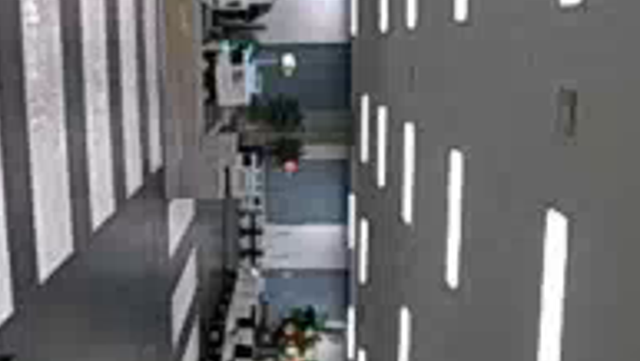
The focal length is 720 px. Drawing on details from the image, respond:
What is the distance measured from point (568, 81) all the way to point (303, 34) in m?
8.835

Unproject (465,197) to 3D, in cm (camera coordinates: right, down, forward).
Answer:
(120.8, 13.9, 637.1)

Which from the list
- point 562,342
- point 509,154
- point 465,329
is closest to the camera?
point 562,342

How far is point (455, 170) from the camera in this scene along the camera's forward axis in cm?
663.3

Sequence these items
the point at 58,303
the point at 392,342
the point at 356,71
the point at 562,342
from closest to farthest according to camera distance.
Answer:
the point at 58,303, the point at 562,342, the point at 392,342, the point at 356,71

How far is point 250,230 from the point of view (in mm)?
13105

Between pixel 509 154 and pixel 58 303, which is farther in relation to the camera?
pixel 509 154

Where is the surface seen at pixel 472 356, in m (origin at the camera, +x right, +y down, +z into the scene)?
(1.212, 1.435, 6.130)

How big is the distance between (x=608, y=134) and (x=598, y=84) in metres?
0.278

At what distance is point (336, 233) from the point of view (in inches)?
523.31

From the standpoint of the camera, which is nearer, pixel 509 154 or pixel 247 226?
pixel 509 154

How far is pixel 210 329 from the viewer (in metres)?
10.275

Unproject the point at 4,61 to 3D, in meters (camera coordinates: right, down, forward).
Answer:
(-1.262, -0.480, 2.730)

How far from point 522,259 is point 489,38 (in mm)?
1756

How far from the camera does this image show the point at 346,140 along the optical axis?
42.611ft

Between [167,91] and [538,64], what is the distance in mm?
3472

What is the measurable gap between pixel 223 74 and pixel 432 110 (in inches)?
110.71

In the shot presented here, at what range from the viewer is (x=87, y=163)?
395.7cm

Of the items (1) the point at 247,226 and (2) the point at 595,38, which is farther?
(1) the point at 247,226

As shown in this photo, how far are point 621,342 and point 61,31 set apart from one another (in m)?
3.086

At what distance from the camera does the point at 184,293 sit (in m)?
7.882

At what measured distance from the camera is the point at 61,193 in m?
3.491

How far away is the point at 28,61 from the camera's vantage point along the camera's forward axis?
3.015 m
